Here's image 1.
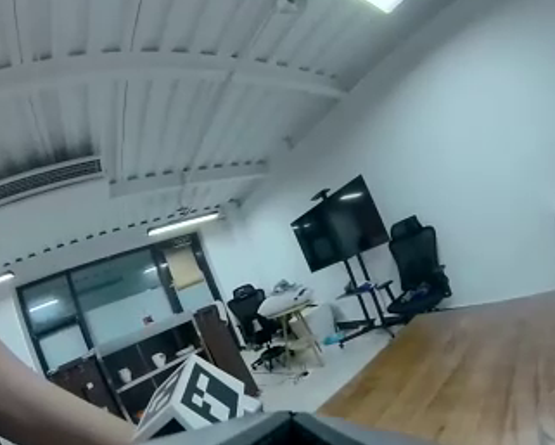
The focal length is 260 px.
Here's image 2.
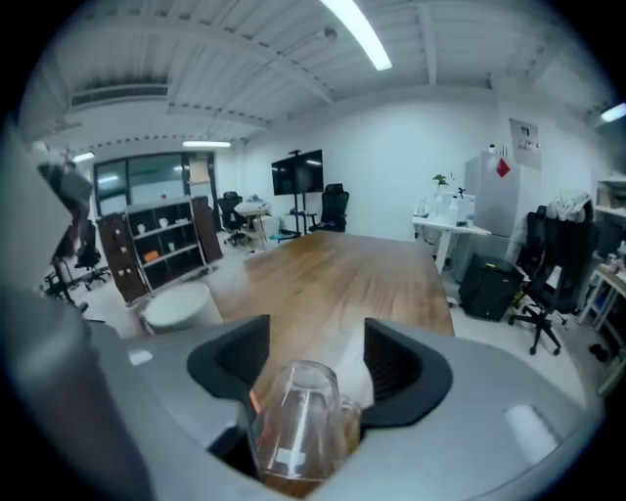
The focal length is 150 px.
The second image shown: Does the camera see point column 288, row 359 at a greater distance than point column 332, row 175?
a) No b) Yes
a) No
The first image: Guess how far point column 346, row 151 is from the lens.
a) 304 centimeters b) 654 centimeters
a) 304 centimeters
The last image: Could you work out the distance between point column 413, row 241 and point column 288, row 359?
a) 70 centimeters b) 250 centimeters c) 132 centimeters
b) 250 centimeters
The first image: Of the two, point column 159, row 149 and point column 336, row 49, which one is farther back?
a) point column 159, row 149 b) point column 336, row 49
a) point column 159, row 149
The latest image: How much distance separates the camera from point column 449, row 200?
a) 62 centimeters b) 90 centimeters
b) 90 centimeters
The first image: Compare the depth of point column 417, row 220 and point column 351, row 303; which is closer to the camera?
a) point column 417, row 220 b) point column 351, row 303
a) point column 417, row 220
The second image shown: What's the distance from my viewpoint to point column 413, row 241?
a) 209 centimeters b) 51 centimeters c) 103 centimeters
a) 209 centimeters
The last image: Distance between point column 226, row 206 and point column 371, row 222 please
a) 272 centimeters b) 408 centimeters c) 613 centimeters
a) 272 centimeters
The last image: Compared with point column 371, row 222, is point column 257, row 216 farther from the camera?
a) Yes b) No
a) Yes
